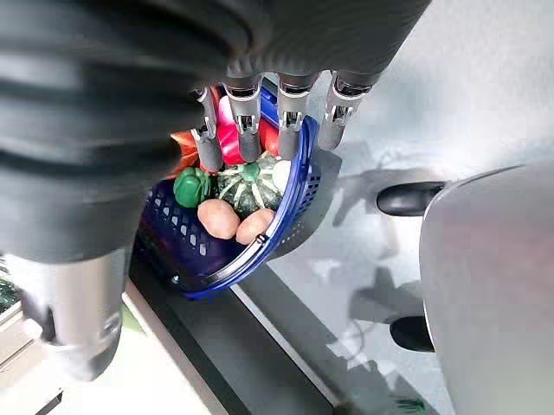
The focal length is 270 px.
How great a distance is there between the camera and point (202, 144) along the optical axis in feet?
0.531

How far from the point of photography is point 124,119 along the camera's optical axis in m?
0.049

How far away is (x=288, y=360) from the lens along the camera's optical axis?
1.903 feet

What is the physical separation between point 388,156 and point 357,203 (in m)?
0.123

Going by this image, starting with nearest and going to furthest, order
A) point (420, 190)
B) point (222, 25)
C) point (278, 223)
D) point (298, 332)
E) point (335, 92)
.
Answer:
1. point (222, 25)
2. point (335, 92)
3. point (278, 223)
4. point (420, 190)
5. point (298, 332)

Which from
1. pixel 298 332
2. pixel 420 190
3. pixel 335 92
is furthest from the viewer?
pixel 298 332

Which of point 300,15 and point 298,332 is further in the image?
point 298,332

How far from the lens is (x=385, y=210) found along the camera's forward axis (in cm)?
57.5

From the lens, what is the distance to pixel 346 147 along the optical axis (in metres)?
0.639

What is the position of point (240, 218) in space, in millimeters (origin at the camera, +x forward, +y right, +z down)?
(560, -48, -4)

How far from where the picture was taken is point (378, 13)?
67 millimetres

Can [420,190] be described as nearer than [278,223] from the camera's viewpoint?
No

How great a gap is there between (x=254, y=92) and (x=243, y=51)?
0.222 ft

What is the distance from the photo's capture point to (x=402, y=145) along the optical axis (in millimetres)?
593

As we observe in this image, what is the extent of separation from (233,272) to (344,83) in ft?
1.092

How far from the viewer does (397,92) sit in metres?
0.577

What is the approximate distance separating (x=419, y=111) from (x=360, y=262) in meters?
0.355

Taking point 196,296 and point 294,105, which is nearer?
point 294,105

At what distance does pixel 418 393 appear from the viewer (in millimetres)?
664

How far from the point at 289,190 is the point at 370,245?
39.5cm

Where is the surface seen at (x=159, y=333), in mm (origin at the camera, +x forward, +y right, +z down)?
(370, -140, 153)

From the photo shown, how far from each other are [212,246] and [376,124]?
1.453ft

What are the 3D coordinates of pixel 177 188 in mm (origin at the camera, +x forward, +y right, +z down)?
(545, -171, -62)
